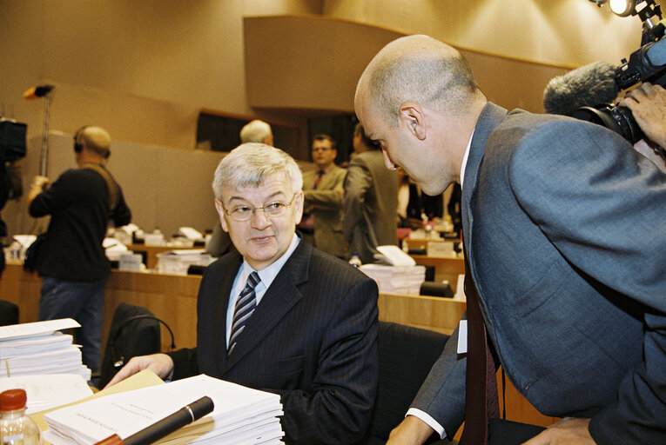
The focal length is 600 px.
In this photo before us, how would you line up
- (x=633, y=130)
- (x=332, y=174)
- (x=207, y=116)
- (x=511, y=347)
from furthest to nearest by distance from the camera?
(x=207, y=116)
(x=332, y=174)
(x=633, y=130)
(x=511, y=347)

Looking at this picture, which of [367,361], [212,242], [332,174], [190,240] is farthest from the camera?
[190,240]

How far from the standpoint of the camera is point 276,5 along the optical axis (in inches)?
407

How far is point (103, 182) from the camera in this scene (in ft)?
12.2

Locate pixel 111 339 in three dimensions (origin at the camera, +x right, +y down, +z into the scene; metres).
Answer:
(-0.88, 0.46, 2.37)

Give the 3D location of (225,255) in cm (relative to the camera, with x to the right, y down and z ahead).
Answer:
(-38, 12, 211)

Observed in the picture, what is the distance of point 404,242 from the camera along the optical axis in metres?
6.41

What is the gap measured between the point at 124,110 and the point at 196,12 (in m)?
2.11

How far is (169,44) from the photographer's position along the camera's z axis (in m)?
9.18

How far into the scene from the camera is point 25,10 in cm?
757

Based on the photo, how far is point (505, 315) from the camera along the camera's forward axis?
1.04 metres

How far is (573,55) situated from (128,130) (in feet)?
28.1

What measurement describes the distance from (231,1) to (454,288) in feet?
23.9

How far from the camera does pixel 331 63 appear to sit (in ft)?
31.6

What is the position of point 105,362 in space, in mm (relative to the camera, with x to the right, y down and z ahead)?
(-904, 560, 2375)

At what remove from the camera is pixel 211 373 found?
1.71 metres

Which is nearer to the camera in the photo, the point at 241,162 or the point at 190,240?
the point at 241,162

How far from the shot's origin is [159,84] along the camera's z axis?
9070 mm

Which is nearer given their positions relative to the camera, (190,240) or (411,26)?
(190,240)

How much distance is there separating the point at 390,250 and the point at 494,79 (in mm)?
8466

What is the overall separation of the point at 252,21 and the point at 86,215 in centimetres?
711

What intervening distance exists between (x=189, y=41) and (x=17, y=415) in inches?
366

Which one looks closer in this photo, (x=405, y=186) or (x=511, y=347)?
(x=511, y=347)
